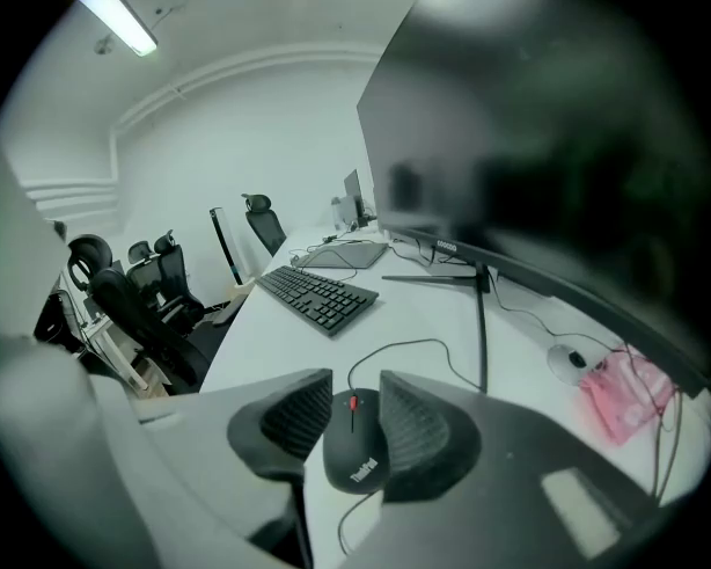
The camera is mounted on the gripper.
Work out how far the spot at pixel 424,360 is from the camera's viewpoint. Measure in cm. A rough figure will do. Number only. 20
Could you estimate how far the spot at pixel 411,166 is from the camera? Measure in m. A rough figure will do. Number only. 0.26
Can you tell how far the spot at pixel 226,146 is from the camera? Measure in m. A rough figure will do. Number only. 1.43
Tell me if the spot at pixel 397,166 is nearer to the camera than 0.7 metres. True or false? true
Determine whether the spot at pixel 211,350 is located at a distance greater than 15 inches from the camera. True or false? true
